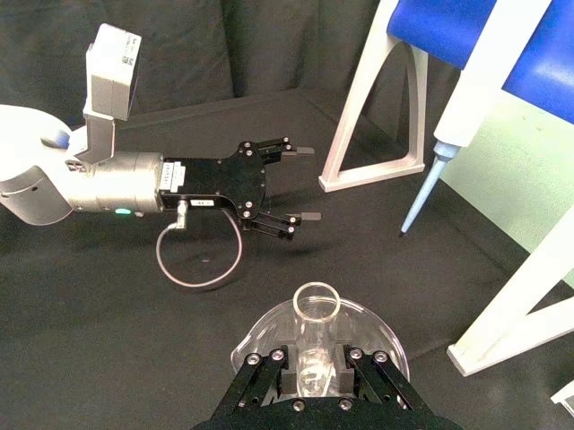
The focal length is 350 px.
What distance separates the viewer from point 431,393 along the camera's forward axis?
302 mm

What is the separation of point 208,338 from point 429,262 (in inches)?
10.15

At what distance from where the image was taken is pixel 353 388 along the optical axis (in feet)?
0.486

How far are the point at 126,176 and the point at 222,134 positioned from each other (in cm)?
34.0

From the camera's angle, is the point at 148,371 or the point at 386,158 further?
the point at 386,158

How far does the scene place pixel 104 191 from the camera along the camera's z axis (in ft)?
1.006

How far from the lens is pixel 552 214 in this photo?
2.183 ft

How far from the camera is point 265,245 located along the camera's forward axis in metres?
0.425

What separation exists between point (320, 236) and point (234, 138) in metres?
0.276

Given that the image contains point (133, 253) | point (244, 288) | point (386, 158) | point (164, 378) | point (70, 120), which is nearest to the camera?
point (164, 378)

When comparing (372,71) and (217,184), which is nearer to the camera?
(217,184)

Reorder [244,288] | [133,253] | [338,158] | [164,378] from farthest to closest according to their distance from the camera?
[338,158] → [133,253] → [244,288] → [164,378]

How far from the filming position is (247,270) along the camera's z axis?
1.302 ft

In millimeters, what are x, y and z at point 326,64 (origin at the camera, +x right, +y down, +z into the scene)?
(87, -324, 750)

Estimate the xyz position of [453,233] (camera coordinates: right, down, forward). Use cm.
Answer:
(20.8, 2.2, 43.8)

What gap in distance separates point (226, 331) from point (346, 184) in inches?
10.51

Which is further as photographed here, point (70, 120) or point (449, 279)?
point (70, 120)

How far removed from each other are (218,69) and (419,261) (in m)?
0.519

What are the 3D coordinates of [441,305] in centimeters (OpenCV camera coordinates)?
(16.1, 9.4, 36.5)

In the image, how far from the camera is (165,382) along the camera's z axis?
30.5cm

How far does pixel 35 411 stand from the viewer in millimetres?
288

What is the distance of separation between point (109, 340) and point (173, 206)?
142mm

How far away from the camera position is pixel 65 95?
636mm
